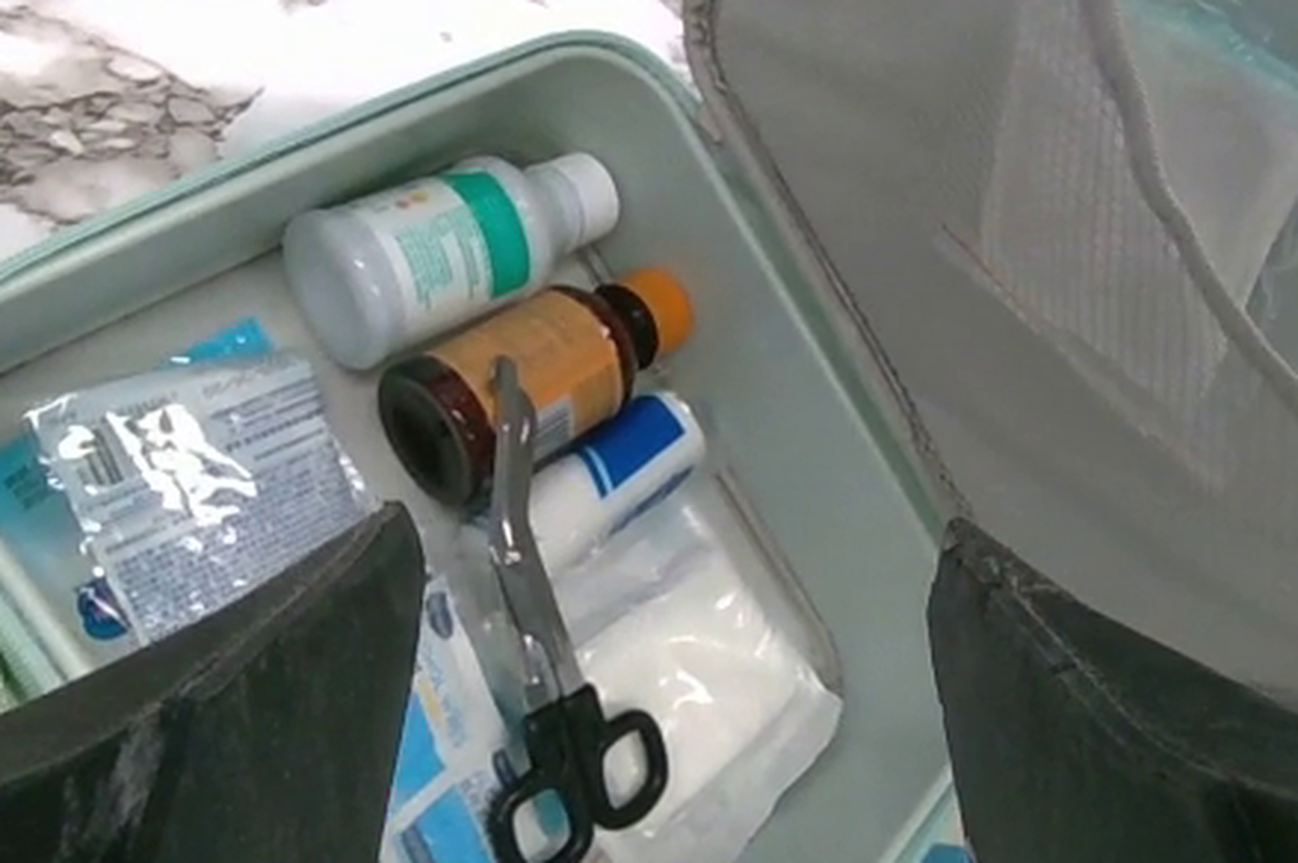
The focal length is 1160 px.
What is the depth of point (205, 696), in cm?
8.8
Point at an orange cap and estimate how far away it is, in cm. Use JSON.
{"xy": [657, 305], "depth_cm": 37.3}
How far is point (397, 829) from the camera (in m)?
0.294
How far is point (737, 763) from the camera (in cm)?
38.1
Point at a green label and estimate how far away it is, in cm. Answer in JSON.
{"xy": [498, 232], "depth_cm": 33.4}
